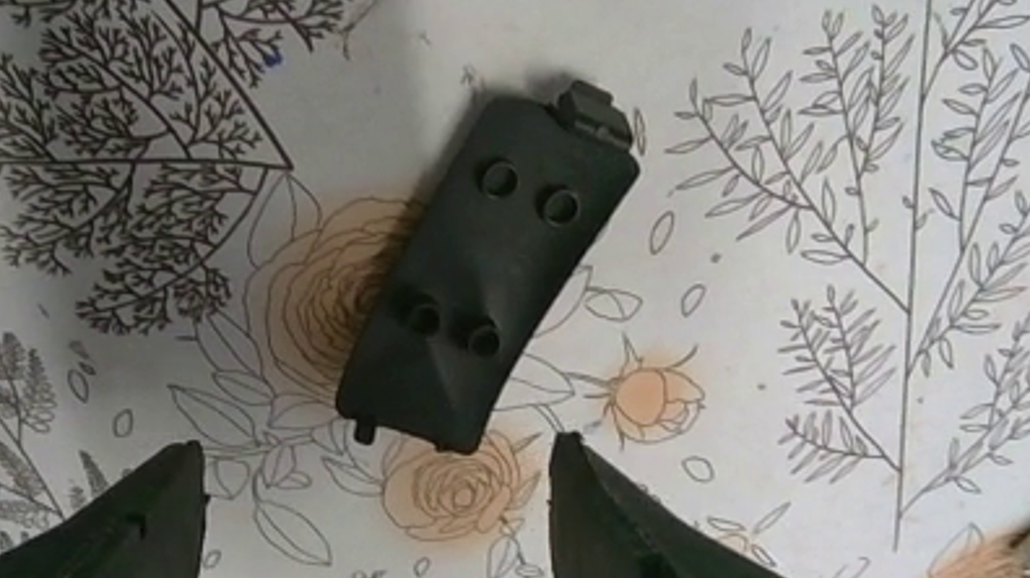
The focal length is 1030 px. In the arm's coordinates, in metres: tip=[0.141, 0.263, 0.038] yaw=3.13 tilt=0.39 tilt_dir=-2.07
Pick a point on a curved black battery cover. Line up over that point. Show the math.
Curved black battery cover: at (537, 178)
Going straight down, the gripper lands at: (357, 397)
Error right in the picture ~ 0.029 m
Error up in the picture ~ 0.034 m
Picture right, in the arm's axes = (cos(yaw), sin(yaw)) = (cos(3.13), sin(3.13)) = (-1.000, 0.012)
Picture up, in the arm's axes = (-sin(yaw), cos(yaw)) = (-0.012, -1.000)
Move = error right * picture right + error up * picture up = 0.029 * (-1.000, 0.012) + 0.034 * (-0.012, -1.000) = (-0.029, -0.034) m
New position = tip + move = (0.141, 0.263) + (-0.029, -0.034) = (0.112, 0.229) m
Distance to move = sqrt((-0.029)**2 + (-0.034)**2) = 0.045 m
Lined up before the move (within 0.02 m)? 0.045 >= 0.02, so no
